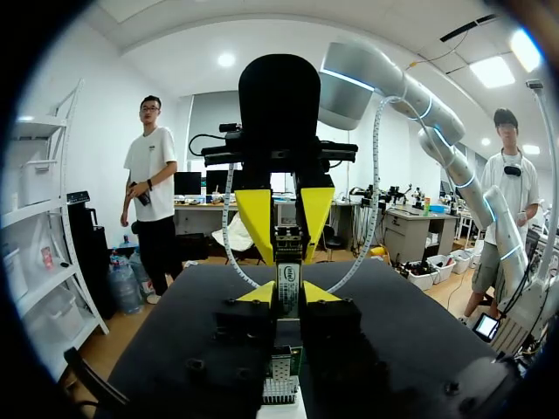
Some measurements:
Input: How much distance separates the camera from the spot at <180, 101> in meters? Just the number.
Output: 2.52
Input: Tell me if the spot at <162, 347> is farther away than the spot at <343, 220>.
Output: no
Input: Check which of the spot at <218, 118> and the spot at <242, 260> is farther from the camera.
Output: spot at <218, 118>
Input: Which has the lower depth value, the spot at <210, 226> or the spot at <392, 271>?
Output: spot at <392, 271>
